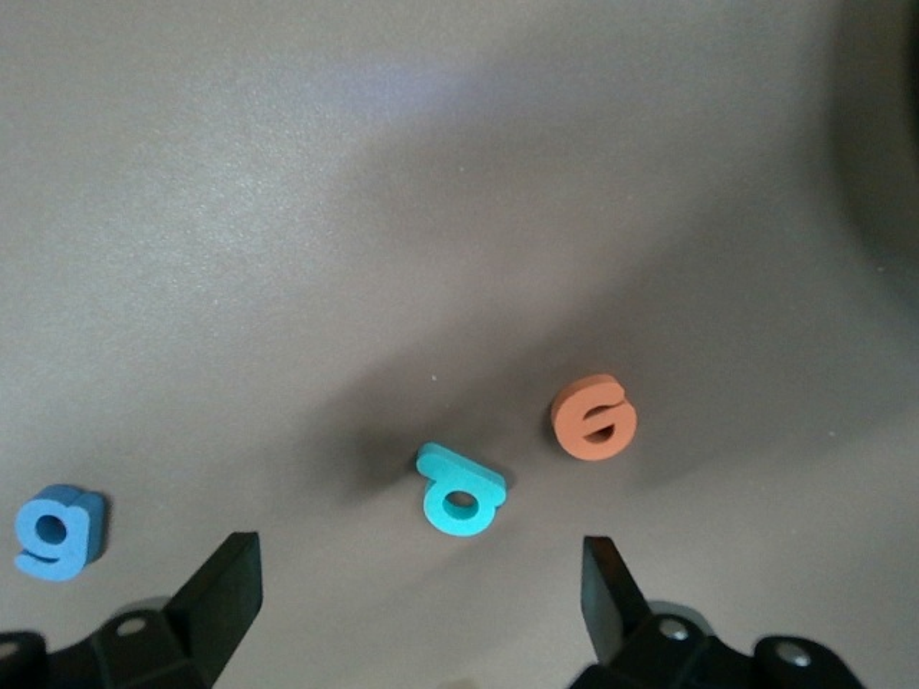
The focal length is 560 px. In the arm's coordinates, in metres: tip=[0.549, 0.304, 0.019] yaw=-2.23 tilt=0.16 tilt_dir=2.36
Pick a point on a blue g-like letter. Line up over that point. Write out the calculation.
Blue g-like letter: pixel (58, 531)
Going straight down, the gripper lands at: (430, 512)
Gap right in the image ≈ -0.127 m
Gap up in the image ≈ -0.009 m
Image right, in the arm's axes = (cos(yaw), sin(yaw)) = (cos(-2.23), sin(-2.23)) = (-0.612, -0.790)
Image up, in the arm's axes = (-sin(yaw), cos(yaw)) = (0.790, -0.612)
Move = gap right × image right + gap up × image up = -0.127 × (-0.612, -0.790) + (-0.009) × (0.790, -0.612) = (0.071, 0.106) m
Goal = tip + move = (0.549, 0.304) + (0.071, 0.106) = (0.620, 0.410) m
Length of the move = √(0.071² + 0.106²) = 0.128 m
Lined up already (within 0.02 m)? 0.128 ≥ 0.02, so no
